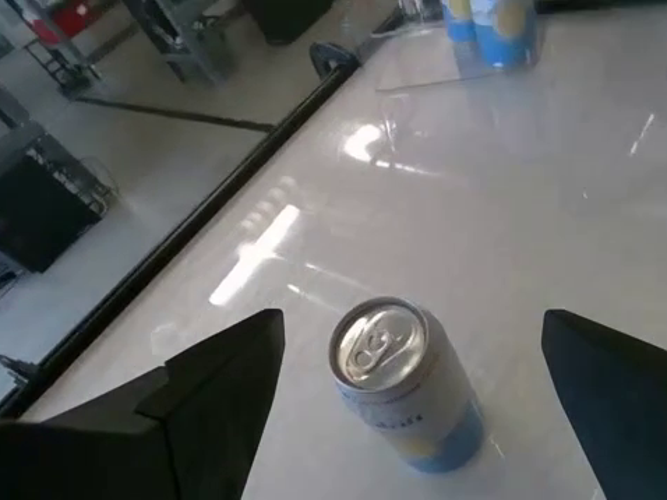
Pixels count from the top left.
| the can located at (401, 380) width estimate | 5.9 cm. |
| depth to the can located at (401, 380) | 21.2 cm. |
